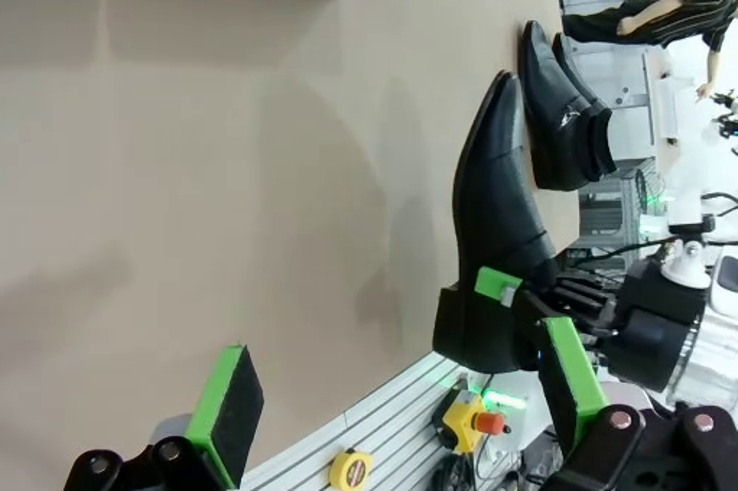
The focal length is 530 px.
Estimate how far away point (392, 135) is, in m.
0.507
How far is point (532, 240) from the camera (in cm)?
42.2
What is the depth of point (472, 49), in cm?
64.9
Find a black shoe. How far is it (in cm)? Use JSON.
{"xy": [559, 116], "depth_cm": 75.8}
